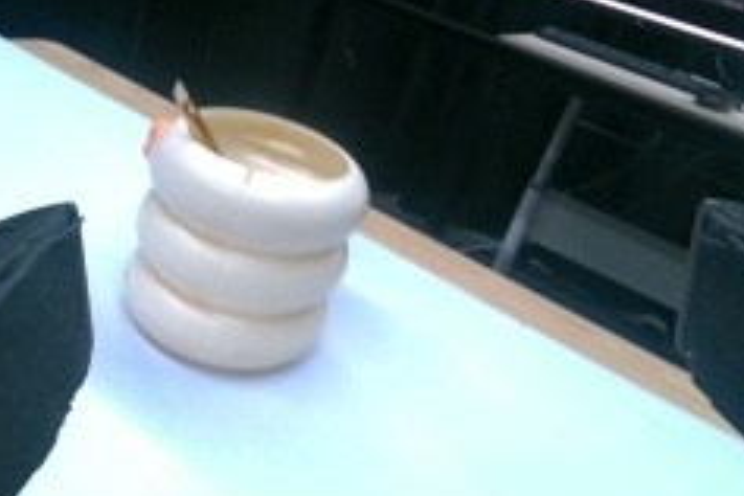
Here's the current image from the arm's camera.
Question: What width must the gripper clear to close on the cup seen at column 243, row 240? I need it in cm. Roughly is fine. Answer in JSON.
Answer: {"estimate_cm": 10}

